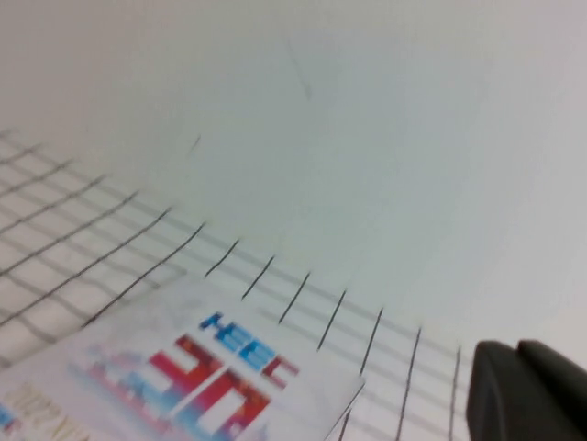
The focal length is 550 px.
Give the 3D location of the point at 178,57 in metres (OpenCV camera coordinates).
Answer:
(-0.121, -0.186, 0.596)

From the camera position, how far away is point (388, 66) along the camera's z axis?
0.51m

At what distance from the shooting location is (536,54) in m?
0.46

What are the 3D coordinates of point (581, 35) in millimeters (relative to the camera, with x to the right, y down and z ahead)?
(230, -156, 444)

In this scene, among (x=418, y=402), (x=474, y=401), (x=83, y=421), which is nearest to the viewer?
(x=474, y=401)

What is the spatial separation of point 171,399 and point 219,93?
32.1 centimetres

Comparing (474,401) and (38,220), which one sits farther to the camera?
(38,220)

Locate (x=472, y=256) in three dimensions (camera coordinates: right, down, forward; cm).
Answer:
(18.7, 2.5, 57.8)

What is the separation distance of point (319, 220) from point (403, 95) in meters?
0.17

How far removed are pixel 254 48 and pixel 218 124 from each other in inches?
3.78

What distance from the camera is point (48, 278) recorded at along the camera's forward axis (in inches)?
20.29

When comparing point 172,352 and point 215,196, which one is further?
point 215,196

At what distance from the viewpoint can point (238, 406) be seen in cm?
45.0

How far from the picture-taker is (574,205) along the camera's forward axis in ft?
1.69

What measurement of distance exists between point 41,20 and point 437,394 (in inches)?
23.42

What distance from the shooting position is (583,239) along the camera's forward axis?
530 millimetres

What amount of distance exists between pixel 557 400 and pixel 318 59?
0.48 metres

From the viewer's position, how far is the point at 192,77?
60.0 centimetres

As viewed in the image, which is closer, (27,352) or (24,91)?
(27,352)

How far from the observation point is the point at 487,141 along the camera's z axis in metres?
0.51

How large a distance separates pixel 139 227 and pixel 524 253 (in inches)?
16.14

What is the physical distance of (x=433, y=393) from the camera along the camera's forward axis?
557 millimetres

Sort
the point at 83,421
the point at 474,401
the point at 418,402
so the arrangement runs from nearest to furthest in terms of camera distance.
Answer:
the point at 474,401
the point at 83,421
the point at 418,402
